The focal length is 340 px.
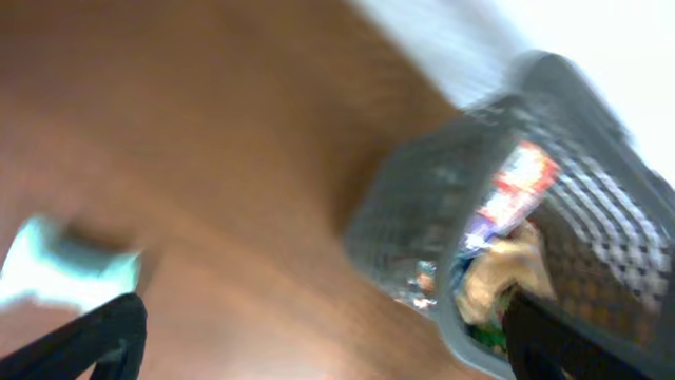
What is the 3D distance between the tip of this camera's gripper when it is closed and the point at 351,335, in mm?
476

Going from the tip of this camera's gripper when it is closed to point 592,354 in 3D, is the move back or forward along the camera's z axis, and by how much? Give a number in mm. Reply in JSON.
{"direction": "back", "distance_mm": 28}

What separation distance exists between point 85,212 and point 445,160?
1.337ft

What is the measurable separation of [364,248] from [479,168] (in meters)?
0.20

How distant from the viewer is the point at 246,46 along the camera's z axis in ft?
1.56

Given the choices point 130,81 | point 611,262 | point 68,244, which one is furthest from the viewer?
point 611,262

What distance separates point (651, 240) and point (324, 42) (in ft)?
1.84

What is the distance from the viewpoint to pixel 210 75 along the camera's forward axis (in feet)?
1.49

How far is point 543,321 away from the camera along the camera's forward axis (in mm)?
79

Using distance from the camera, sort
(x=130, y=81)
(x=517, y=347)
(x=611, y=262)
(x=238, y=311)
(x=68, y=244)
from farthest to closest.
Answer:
(x=611, y=262) > (x=238, y=311) > (x=130, y=81) > (x=68, y=244) > (x=517, y=347)

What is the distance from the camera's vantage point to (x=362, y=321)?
0.54 m

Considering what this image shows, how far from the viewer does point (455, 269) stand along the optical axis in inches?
10.53

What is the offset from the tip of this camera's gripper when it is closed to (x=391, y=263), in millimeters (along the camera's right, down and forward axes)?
(58, 44, 272)

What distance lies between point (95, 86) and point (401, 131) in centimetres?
43.6

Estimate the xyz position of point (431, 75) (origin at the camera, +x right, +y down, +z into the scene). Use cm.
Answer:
(16.8, -20.8, 61.5)

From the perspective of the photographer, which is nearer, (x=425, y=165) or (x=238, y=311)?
(x=425, y=165)

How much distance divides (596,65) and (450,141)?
251mm

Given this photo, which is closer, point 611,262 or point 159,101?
point 159,101

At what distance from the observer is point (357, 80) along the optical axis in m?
0.55

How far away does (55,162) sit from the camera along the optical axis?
0.38 m

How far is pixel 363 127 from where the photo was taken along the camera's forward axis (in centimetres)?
55.4

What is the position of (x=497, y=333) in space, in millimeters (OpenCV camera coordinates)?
(253, 226, 541)

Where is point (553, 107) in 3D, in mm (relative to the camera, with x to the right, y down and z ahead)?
(241, -94, 381)

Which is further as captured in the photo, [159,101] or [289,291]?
[289,291]

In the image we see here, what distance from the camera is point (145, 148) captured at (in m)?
0.42

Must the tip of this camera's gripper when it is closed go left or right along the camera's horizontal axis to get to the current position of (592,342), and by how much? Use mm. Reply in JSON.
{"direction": "right", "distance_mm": 52}
